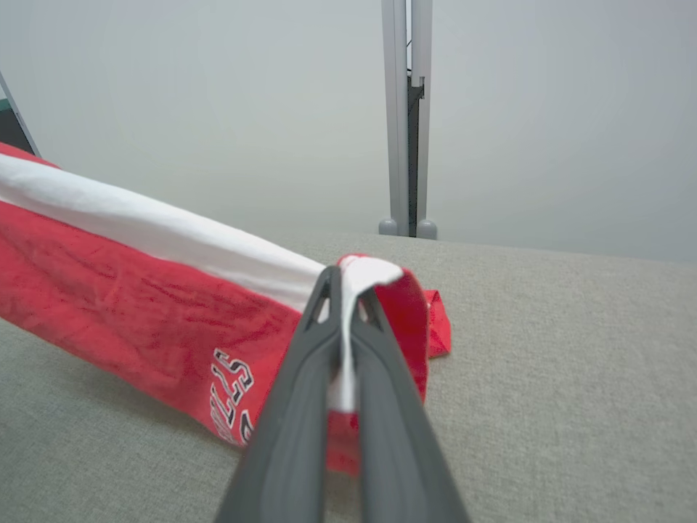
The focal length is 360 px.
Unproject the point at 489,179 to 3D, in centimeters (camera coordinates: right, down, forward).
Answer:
(25.3, -14.7, 63.5)

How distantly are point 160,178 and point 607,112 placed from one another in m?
0.92

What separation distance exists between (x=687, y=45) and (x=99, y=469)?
2.543ft

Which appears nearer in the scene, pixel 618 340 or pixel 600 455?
pixel 600 455

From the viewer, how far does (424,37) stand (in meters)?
0.55

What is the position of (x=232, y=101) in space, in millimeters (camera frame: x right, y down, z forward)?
(-231, -321, 704)

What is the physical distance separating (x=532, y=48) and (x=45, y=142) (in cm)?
118.2

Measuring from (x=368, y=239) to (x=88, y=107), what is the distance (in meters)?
0.84

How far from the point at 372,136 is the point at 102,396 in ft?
1.86

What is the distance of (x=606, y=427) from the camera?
0.20 meters

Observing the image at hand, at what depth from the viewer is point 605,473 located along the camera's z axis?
7.00 inches

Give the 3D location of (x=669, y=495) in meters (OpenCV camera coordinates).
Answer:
(0.157, 0.115, 0.165)

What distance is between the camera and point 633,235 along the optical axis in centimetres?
60.0

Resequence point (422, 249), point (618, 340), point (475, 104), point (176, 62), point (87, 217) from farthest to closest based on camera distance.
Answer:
point (176, 62) → point (475, 104) → point (422, 249) → point (618, 340) → point (87, 217)

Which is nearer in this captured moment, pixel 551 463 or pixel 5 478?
pixel 551 463

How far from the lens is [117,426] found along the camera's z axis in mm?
227

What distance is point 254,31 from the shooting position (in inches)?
24.45

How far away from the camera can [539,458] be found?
0.19 meters

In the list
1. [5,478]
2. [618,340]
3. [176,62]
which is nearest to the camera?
[5,478]

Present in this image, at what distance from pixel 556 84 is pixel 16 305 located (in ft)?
2.19

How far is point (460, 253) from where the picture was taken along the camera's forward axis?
0.38 m

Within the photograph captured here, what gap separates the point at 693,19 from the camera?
43.4cm

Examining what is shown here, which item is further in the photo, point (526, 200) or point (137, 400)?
point (526, 200)
